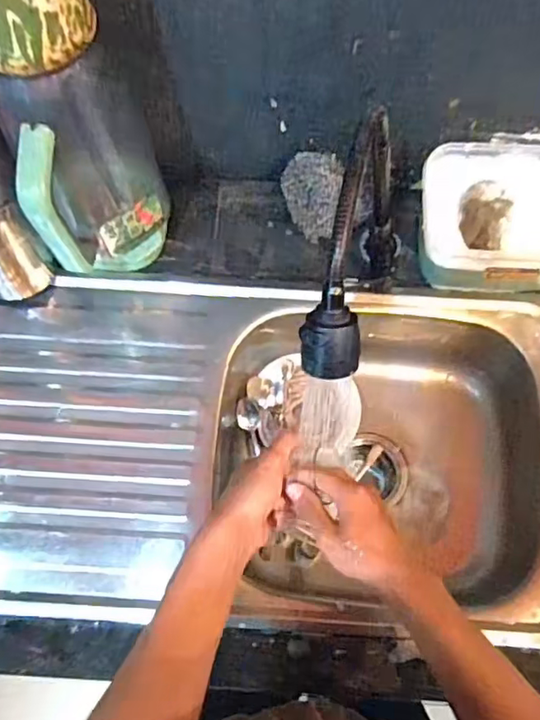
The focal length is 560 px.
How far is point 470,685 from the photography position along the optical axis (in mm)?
377

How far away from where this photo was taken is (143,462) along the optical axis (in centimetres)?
71.0

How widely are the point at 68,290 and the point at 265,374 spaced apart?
0.881 ft

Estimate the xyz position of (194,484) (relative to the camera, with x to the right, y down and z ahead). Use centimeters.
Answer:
(-8.2, 14.4, 60.6)

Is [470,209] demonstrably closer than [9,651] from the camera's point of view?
No

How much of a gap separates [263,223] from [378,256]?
0.15 m

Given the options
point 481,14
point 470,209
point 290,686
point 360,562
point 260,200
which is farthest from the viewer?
point 260,200

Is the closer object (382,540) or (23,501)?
(382,540)

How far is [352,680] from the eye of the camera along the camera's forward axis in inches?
20.51

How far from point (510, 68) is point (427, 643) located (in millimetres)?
558

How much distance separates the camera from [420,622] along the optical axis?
415 millimetres

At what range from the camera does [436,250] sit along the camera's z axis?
2.117ft

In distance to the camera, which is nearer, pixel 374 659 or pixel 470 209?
pixel 374 659

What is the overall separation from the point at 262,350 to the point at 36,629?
42.4cm

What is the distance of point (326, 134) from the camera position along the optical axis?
688mm

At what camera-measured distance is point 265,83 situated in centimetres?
65.7

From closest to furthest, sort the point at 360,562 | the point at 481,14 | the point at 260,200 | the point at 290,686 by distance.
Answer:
the point at 360,562, the point at 290,686, the point at 481,14, the point at 260,200

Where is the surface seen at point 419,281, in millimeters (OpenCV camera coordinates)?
(183, -85, 706)

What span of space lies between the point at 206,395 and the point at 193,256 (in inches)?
7.27

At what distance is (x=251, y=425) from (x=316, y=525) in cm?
25.0

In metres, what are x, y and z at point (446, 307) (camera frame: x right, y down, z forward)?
(0.214, -0.054, 0.694)

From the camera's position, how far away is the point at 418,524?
0.69 meters

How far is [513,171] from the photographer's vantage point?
66.3 centimetres
